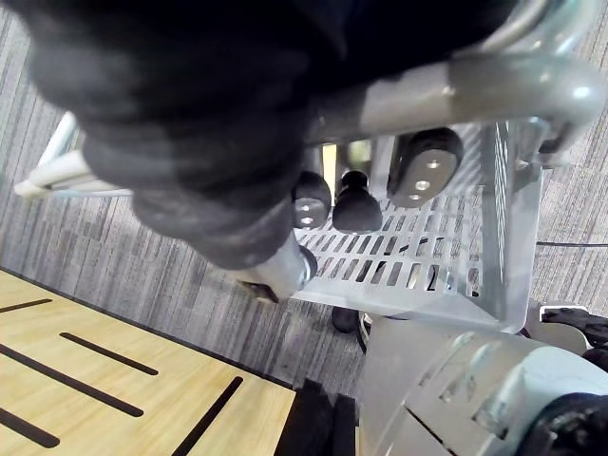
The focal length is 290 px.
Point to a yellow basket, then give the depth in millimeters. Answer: This image doesn't seem to have a yellow basket in it.
How far away does pixel x=558, y=421 sit from the point where this was shot? Answer: Approximately 110 millimetres.
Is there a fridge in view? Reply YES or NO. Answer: NO.
